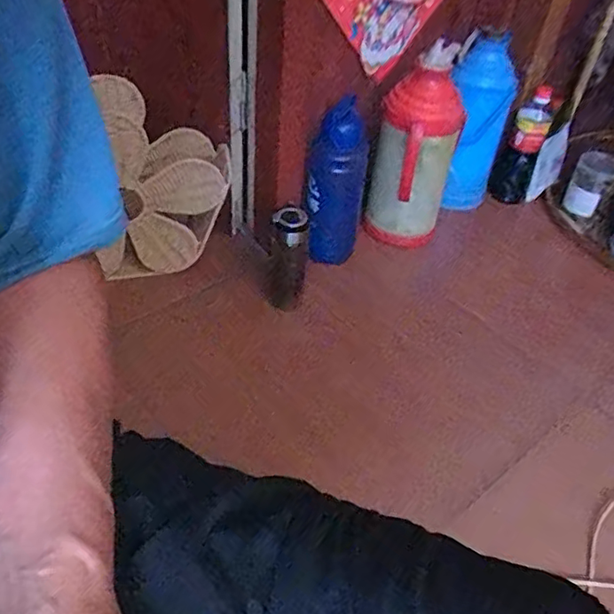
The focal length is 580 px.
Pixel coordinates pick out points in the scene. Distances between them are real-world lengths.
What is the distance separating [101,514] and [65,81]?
222mm

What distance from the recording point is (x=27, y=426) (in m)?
0.307

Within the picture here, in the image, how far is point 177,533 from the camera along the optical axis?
0.309m

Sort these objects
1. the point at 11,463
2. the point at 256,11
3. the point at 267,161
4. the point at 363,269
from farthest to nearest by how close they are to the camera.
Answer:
the point at 363,269
the point at 267,161
the point at 256,11
the point at 11,463

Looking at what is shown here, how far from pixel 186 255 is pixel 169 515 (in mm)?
779

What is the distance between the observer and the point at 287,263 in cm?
109.7

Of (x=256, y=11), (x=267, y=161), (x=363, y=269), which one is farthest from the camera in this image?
(x=363, y=269)

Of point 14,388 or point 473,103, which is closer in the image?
point 14,388

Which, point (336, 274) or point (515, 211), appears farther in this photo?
point (515, 211)

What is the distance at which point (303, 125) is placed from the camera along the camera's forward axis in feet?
3.294

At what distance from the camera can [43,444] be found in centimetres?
30.4

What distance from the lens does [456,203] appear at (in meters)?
1.286

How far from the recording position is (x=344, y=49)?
950mm

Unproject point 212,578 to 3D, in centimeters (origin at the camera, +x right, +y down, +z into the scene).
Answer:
(-4.7, 13.6, 28.9)

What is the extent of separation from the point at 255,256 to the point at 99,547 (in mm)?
873

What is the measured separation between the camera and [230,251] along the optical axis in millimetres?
1144

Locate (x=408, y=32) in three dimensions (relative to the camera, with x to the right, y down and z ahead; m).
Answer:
(0.173, -0.468, 0.983)

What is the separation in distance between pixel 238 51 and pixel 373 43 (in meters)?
0.244

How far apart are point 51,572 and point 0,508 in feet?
0.155

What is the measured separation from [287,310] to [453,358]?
0.341 metres

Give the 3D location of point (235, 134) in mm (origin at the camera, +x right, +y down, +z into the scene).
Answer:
(-127, -307, 1028)

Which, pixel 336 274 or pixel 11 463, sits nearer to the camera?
pixel 11 463

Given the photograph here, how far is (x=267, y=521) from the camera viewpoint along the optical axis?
13.02 inches
